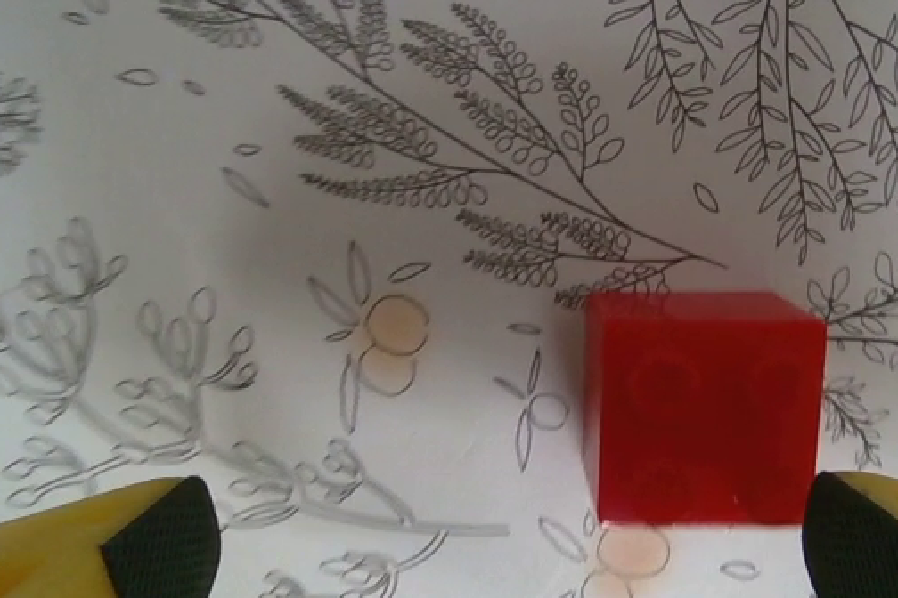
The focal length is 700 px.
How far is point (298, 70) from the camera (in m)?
0.110
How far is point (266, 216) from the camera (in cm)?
11.3
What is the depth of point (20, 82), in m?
0.110
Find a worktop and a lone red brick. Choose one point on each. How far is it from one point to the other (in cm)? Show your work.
Worktop: at (278, 93), depth: about 11.0 cm
Lone red brick: at (704, 403), depth: about 9.7 cm
Offset in the image plane: about 7.9 cm
Depth offset = 11.0 - 9.7 = 1.3 cm
Total distance = sqrt(offset in the image plane^2 + depth offset^2) = sqrt(7.9^2 + 1.3^2) = 8.0 cm
